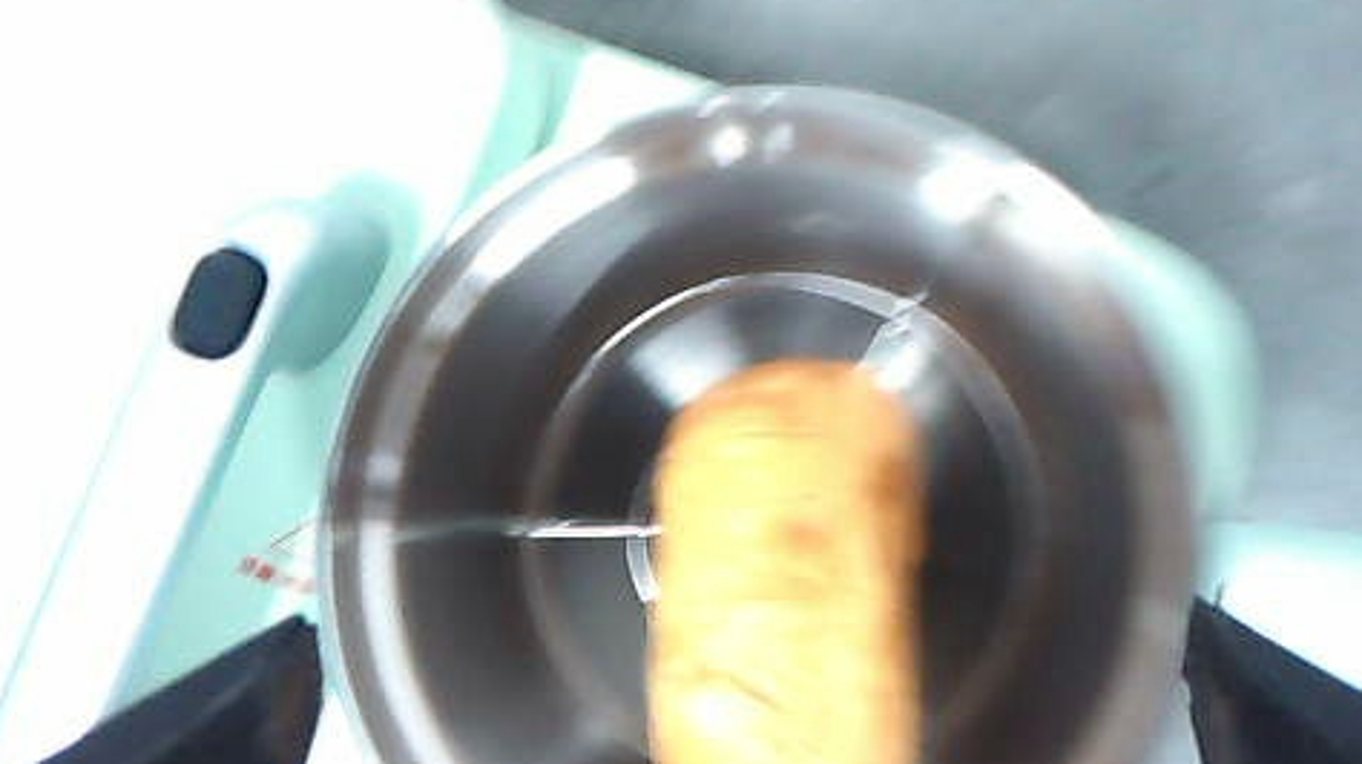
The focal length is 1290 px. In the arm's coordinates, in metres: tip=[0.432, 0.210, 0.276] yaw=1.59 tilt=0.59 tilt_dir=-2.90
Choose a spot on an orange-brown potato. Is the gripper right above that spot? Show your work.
Orange-brown potato: pixel (785, 601)
Where the gripper would land: (837, 634)
Gap right in the picture ≈ -0.009 m
Gap up in the picture ≈ 0.005 m
Picture right, in the arm's axes = (cos(yaw), sin(yaw)) = (cos(1.59), sin(1.59)) = (-0.019, 1.000)
Picture up, in the arm's axes = (-sin(yaw), cos(yaw)) = (-1.000, -0.019)
Move = gap right × picture right + gap up × picture up = -0.009 × (-0.019, 1.000) + 0.005 × (-1.000, -0.019) = (-0.005, -0.009) m
New position = tip + move = (0.432, 0.210) + (-0.005, -0.009) = (0.427, 0.201) m
Distance to move = √((-0.005)² + (-0.009)²) = 0.010 m
Lined up (within 0.02 m)? 0.010 < 0.02, so yes
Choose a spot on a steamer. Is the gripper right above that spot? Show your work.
Steamer: pixel (760, 524)
Where the gripper would land: (837, 634)
Gap right in the picture ≈ -0.014 m
Gap up in the picture ≈ 0.017 m
Picture right, in the arm's axes = (cos(yaw), sin(yaw)) = (cos(1.59), sin(1.59)) = (-0.019, 1.000)
Picture up, in the arm's axes = (-sin(yaw), cos(yaw)) = (-1.000, -0.019)
Move = gap right × picture right + gap up × picture up = -0.014 × (-0.019, 1.000) + 0.017 × (-1.000, -0.019) = (-0.017, -0.014) m
New position = tip + move = (0.432, 0.210) + (-0.017, -0.014) = (0.415, 0.196) m
Distance to move = √((-0.017)² + (-0.014)²) = 0.022 m
Lined up (within 0.02 m)? 0.022 ≥ 0.02, so no
